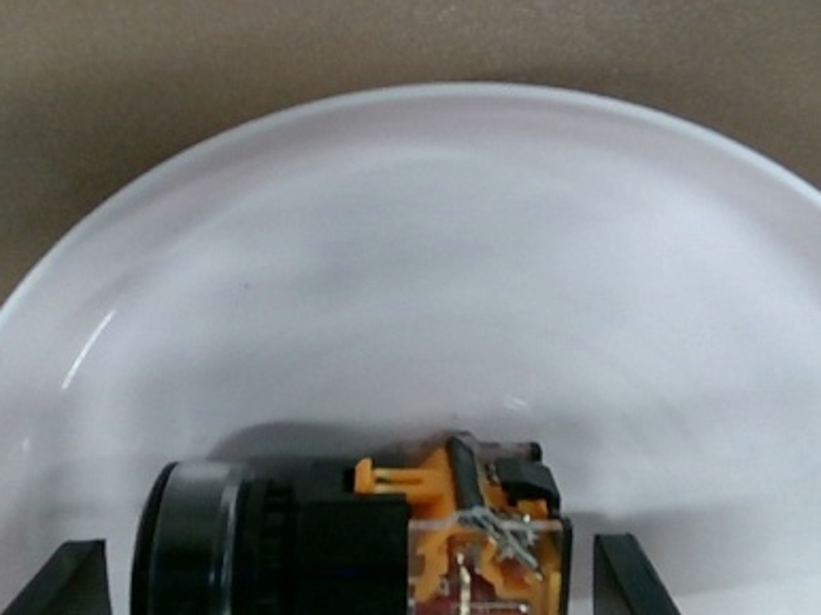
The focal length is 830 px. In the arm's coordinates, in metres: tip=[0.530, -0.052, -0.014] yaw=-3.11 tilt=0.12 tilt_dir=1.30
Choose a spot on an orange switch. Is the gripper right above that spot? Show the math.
Orange switch: pixel (358, 590)
Going straight down, the gripper lands at: (350, 552)
Offset right in the picture ~ 0.005 m
Offset up in the picture ~ 0.016 m, after correcting for the viewing angle (in raw pixels, the point is below the landing spot)
Picture right, in the arm's axes = (cos(yaw), sin(yaw)) = (cos(-3.11), sin(-3.11)) = (-1.000, -0.032)
Picture up, in the arm's axes = (-sin(yaw), cos(yaw)) = (0.032, -1.000)
Move = offset right * picture right + offset up * picture up = 0.005 * (-1.000, -0.032) + 0.016 * (0.032, -1.000) = (-0.004, -0.016) m
Goal = tip + move = (0.530, -0.052) + (-0.004, -0.016) = (0.526, -0.068) m
Distance to move = sqrt((-0.004)**2 + (-0.016)**2) = 0.016 m
Lined up (within 0.02 m)? 0.016 < 0.02, so yes
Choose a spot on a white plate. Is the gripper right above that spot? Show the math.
White plate: pixel (464, 273)
Going straight down, the gripper lands at: (350, 552)
Offset right in the picture ~ 0.022 m
Offset up in the picture ~ 0.059 m
Picture right, in the arm's axes = (cos(yaw), sin(yaw)) = (cos(-3.11), sin(-3.11)) = (-1.000, -0.032)
Picture up, in the arm's axes = (-sin(yaw), cos(yaw)) = (0.032, -1.000)
Move = offset right * picture right + offset up * picture up = 0.022 * (-1.000, -0.032) + 0.059 * (0.032, -1.000) = (-0.020, -0.060) m
Goal = tip + move = (0.530, -0.052) + (-0.020, -0.060) = (0.510, -0.112) m
Distance to move = sqrt((-0.020)**2 + (-0.060)**2) = 0.063 m
Lined up (within 0.02 m)? 0.063 >= 0.02, so no
